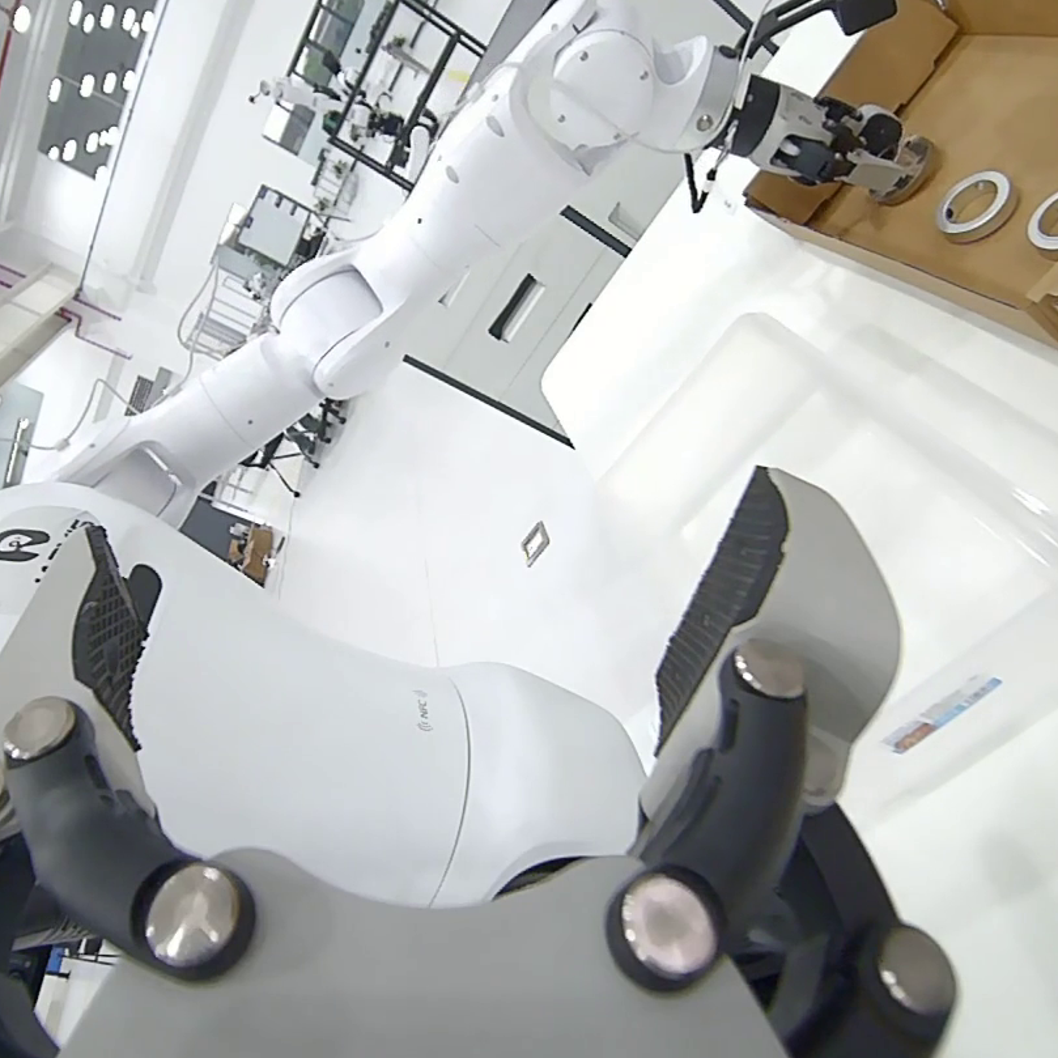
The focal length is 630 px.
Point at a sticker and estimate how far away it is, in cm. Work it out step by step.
Pixel: (955, 704)
Opposite edges: (890, 749), (995, 676)
Size in the image = √((995 − 890)² + (749 − 676)²) = 128 px
True size ≈ 7.1 cm
Distance from the camera = focal length × true size ÷ size in the image = 630 × 7.1 ÷ 128 = 34.9 cm
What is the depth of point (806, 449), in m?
0.487
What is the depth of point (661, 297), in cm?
75.7
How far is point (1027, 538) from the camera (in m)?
0.330
